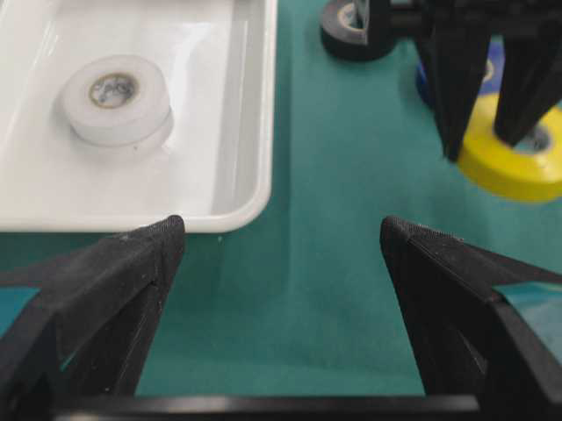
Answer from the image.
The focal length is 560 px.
Looking at the picture, what's the actual width of the white tape roll at (116, 100)? approximately 74mm
Tell me the distance between the camera and the white tape roll at (116, 100). approximately 419mm
